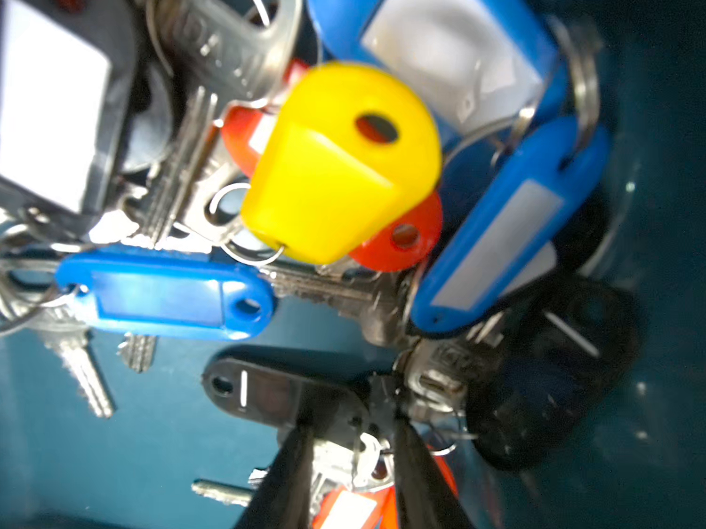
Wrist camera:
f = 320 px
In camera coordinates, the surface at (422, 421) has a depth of 95mm.
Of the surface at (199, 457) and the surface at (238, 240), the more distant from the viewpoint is the surface at (199, 457).
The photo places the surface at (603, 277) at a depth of 67mm.
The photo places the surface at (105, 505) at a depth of 123mm.
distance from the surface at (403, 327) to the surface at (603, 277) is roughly 45mm
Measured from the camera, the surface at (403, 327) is 80mm away.
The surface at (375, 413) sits 93mm from the camera.
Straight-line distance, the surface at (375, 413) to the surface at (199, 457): 66mm.
